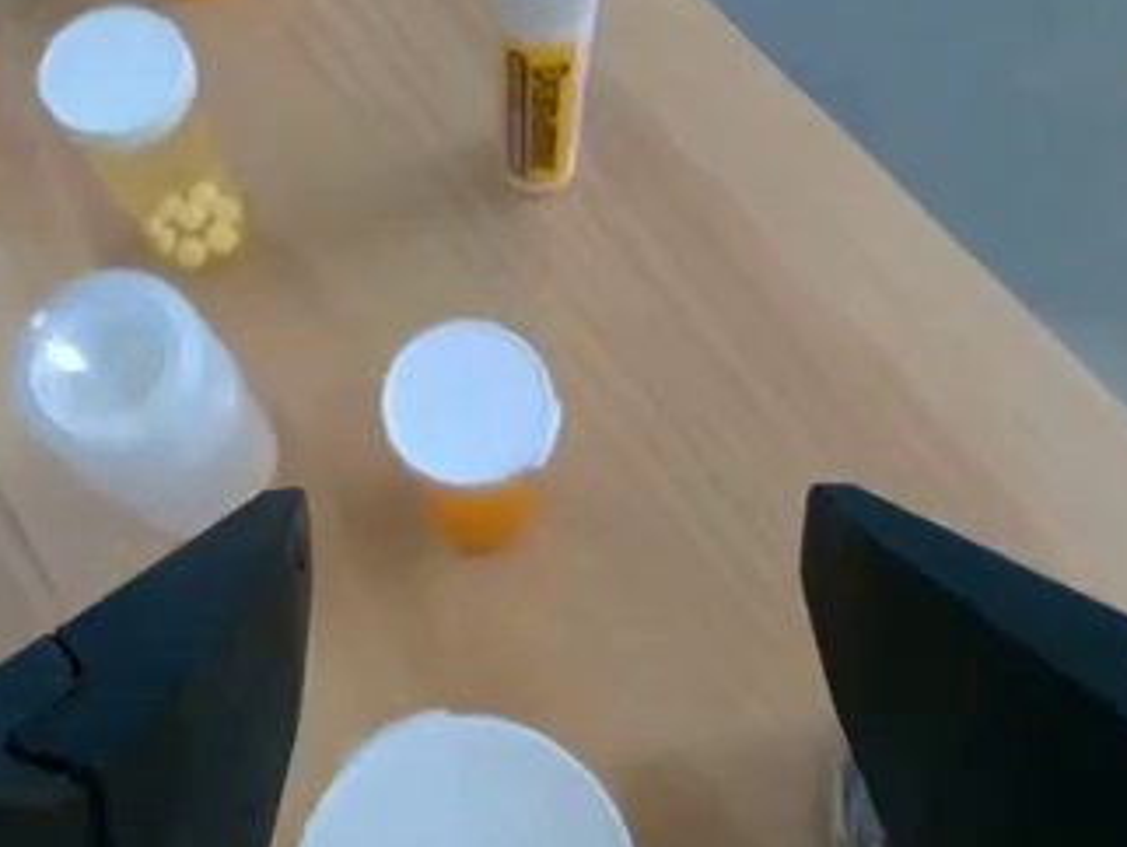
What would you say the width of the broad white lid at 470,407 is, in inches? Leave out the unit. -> 1.0
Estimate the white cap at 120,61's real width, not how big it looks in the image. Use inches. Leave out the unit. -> 1.0
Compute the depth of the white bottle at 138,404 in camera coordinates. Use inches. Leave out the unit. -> 7.1
